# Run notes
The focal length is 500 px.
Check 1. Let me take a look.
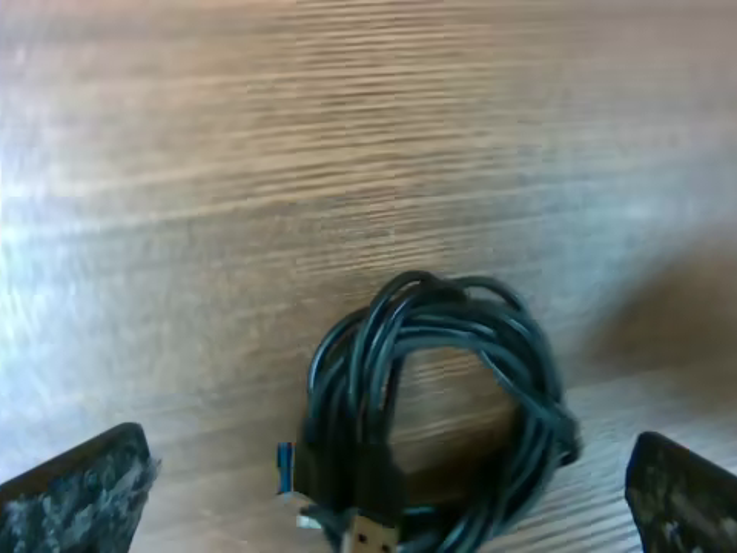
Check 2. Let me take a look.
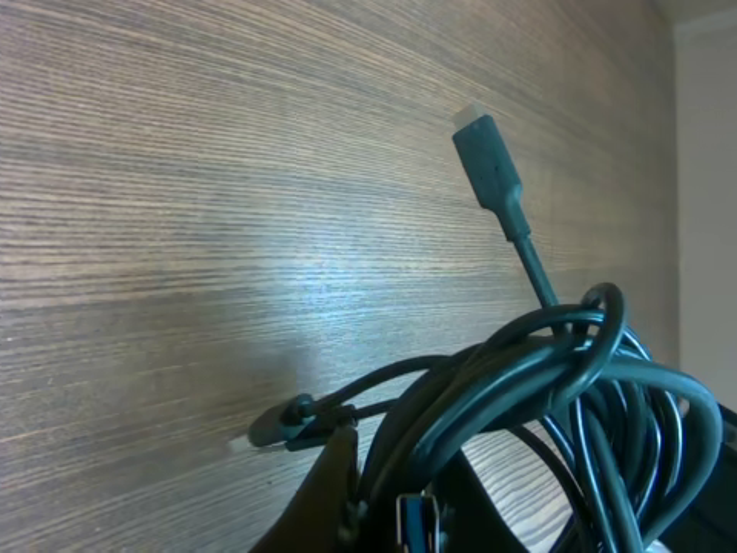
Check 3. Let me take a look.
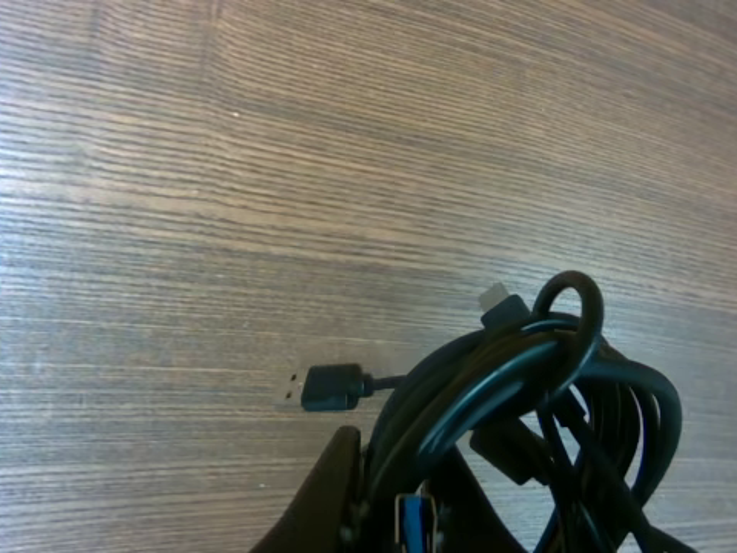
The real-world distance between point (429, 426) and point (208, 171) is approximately 14.1cm.
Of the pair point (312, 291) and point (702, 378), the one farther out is point (702, 378).
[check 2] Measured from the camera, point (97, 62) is 20.0cm away.
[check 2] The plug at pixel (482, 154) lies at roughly 13.0cm from the camera.
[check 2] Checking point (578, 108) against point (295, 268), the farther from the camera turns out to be point (578, 108).
